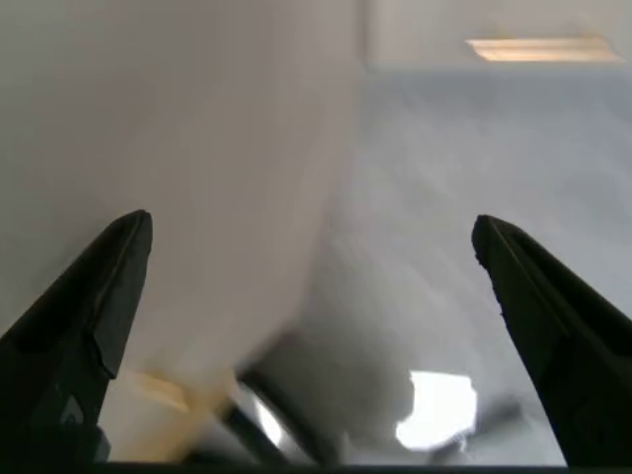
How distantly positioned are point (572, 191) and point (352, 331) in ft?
1.35

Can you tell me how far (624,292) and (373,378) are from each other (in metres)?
0.41

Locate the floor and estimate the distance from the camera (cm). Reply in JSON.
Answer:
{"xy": [549, 198], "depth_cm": 70.4}

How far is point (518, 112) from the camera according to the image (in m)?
0.68

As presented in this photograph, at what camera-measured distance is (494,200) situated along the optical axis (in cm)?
71.4

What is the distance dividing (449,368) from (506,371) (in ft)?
0.28

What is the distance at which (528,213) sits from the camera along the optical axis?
2.332 ft

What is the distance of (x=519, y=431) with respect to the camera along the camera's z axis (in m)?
0.70

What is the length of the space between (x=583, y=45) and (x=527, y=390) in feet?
1.65

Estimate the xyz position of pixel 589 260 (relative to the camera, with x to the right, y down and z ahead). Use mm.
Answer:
(424, 36, 703)

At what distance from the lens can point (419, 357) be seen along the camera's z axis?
0.73 metres

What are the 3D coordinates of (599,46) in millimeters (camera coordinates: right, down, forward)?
(318, -215, 507)

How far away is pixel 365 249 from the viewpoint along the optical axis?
0.73 m

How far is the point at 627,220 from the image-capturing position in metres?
0.69

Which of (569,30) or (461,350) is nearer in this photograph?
(569,30)

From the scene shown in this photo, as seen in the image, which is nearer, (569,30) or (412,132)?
(569,30)

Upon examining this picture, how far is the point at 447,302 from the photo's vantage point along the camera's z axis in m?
0.72
